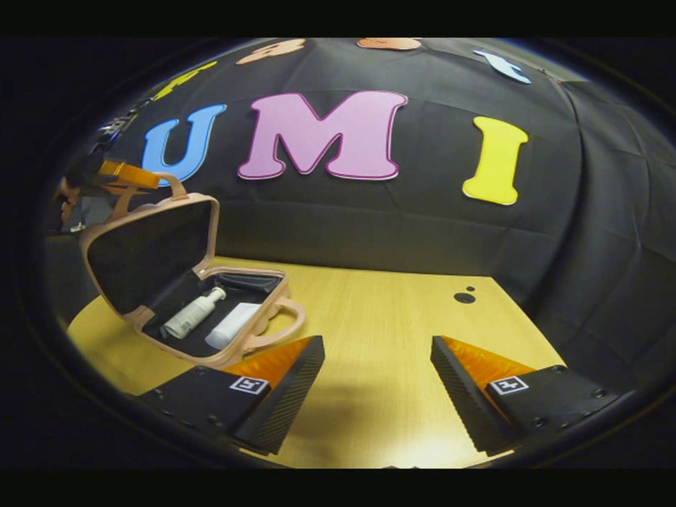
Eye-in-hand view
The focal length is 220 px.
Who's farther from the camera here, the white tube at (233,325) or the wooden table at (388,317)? wooden table
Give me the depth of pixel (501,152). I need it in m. 0.355
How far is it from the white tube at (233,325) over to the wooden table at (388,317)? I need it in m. 0.298
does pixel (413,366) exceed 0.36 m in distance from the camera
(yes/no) No.
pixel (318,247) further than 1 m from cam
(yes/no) No.
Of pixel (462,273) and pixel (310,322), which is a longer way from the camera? pixel (462,273)
